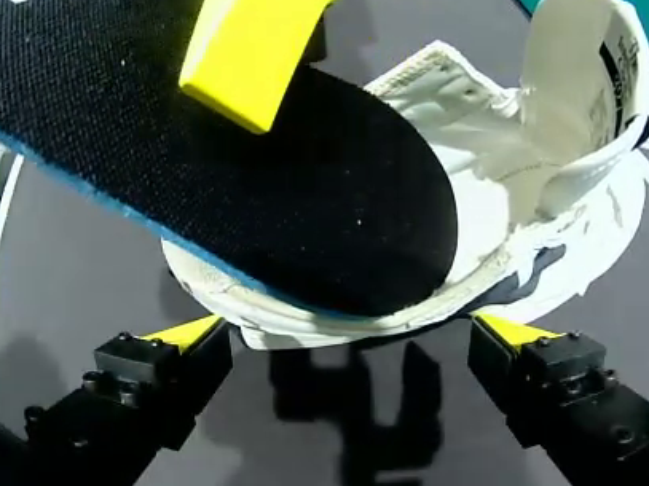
Estimate the real-world distance between the surface at (x=499, y=413) and the surface at (x=613, y=43). Report lengths in meters.
Answer:
Approximately 0.196 metres
Please estimate how far the surface at (x=622, y=219) lies from the surface at (x=318, y=364). Report lengths in meters.
Answer:
Approximately 0.201 metres
Work out how far the surface at (x=584, y=10) is from the camera's viewpoint. Report lengths in meters.
Answer:
Approximately 0.060 metres
The surface at (x=601, y=325) — depth (meters)?
Answer:
Approximately 0.173 metres
What's the depth to the surface at (x=136, y=247) (meters)?
Answer:
Approximately 0.220 metres
